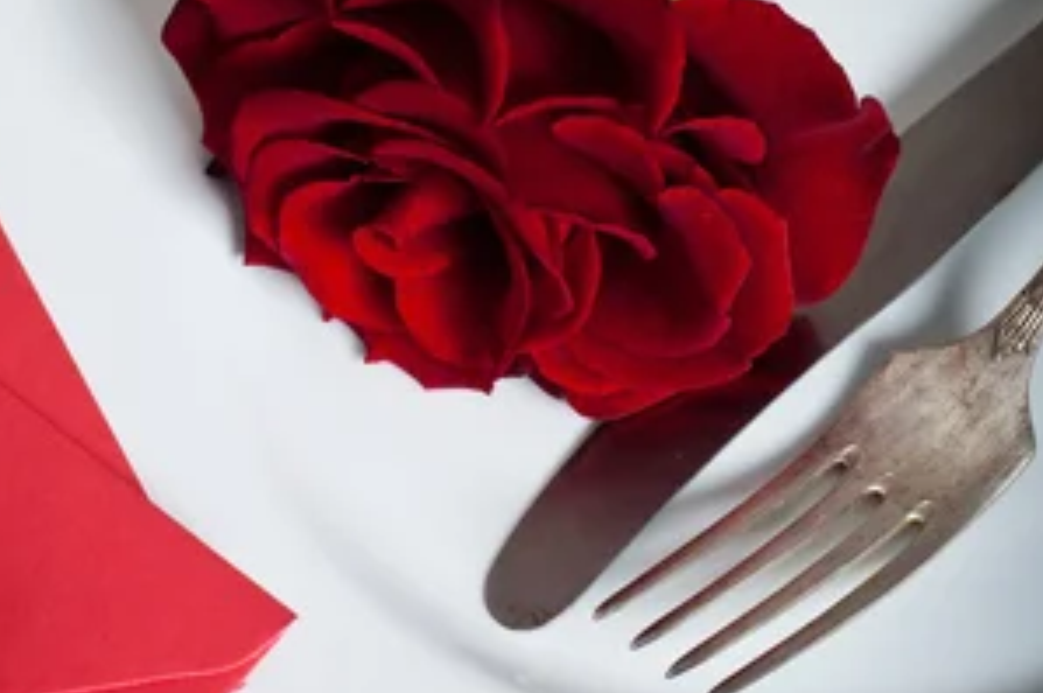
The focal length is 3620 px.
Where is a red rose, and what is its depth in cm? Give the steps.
Position in the image: (530, 145)
Edge pixels: (166, 33), (859, 250)
Size in pixels = sqrt((859 - 166)^2 + (250 - 33)^2) = 726 px
Physical size: about 10.7 cm
Distance from the camera = focal length * physical size / size in pixels = 3620 * 10.7 / 726 = 53.4 cm
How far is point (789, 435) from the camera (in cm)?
56.4
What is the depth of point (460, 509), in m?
0.558
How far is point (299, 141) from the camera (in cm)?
53.2
